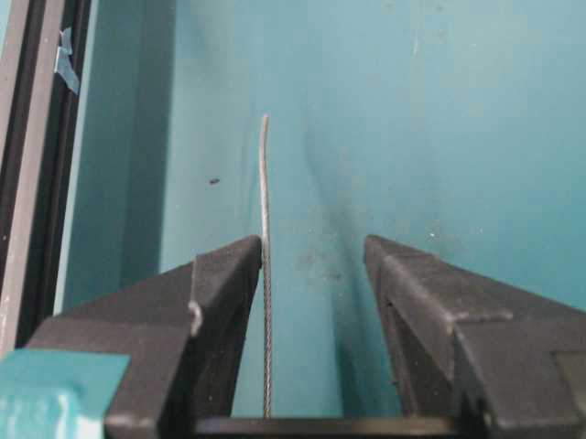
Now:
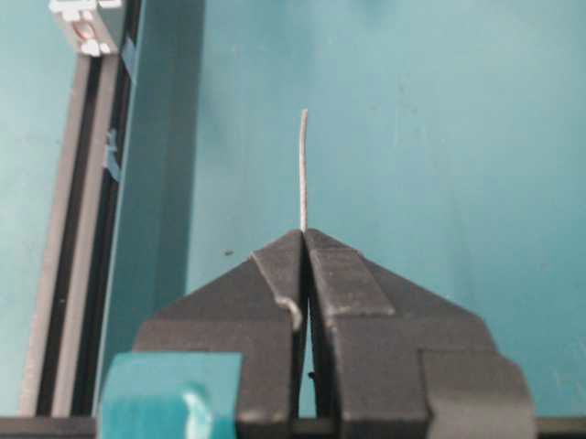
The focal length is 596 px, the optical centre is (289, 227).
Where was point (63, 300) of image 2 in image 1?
[6, 237]
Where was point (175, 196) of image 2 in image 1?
[149, 112]
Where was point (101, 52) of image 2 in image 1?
out of view
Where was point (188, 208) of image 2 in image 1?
[165, 128]
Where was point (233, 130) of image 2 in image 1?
[221, 32]
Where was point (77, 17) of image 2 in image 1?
out of view
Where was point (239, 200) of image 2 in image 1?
[227, 118]
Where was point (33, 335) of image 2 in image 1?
out of view
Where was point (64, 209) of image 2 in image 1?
[7, 124]
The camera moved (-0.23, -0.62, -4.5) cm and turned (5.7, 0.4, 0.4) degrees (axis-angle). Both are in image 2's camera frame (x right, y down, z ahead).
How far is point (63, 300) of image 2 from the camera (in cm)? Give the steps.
In image 1: (6, 237)
Lens distortion: small
Without the rotation = (6, 237) rotated by (-5.7, -0.4, -0.4) degrees = (-1, 299)
Parallax in x = -1 − 63 = -64 px
Pixels from centre = -1 − 289 = -290 px
Depth = (focal length × move right − pixels from centre × move ahead) / parallax = (596 × (-0.23) − (-290) × (-4.5)) / (-64) = (-137.08 − 1305) / (-64) = -1442.08 / (-64) = 22.5 cm
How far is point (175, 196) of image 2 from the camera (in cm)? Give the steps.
In image 1: (149, 112)
Lens distortion: small
Without the rotation = (149, 112) rotated by (-5.7, -0.4, -0.4) degrees = (146, 173)
Parallax in x = 146 − 175 = -29 px
Pixels from centre = 146 − 289 = -143 px
Depth = (focal length × move right − pixels from centre × move ahead) / parallax = (596 × (-0.23) − (-143) × (-4.5)) / (-29) = (-137.08 − 643.5) / (-29) = -780.58 / (-29) = 26.9 cm
